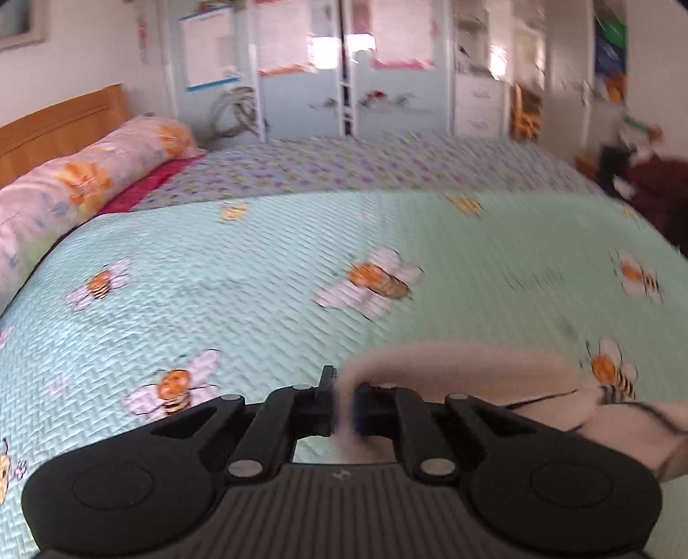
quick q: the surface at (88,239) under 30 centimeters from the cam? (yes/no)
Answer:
no
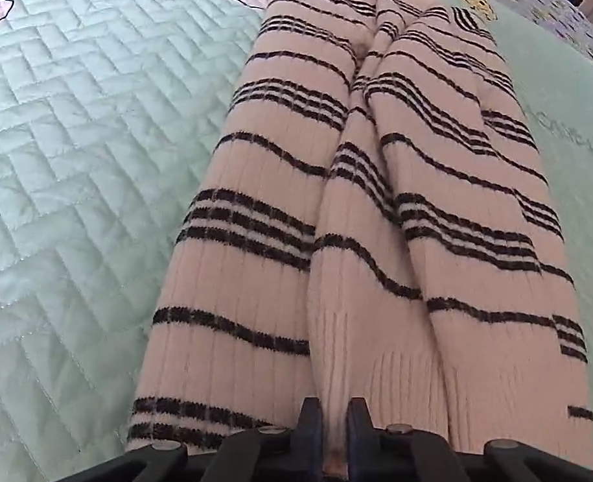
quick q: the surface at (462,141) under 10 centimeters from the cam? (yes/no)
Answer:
no
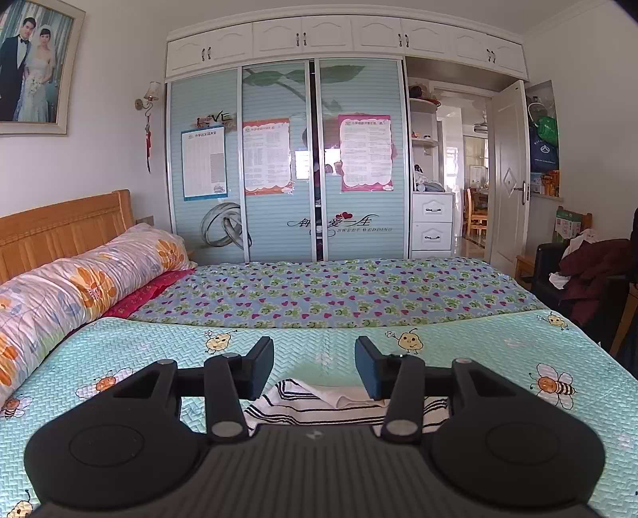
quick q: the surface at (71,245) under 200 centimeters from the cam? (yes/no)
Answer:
yes
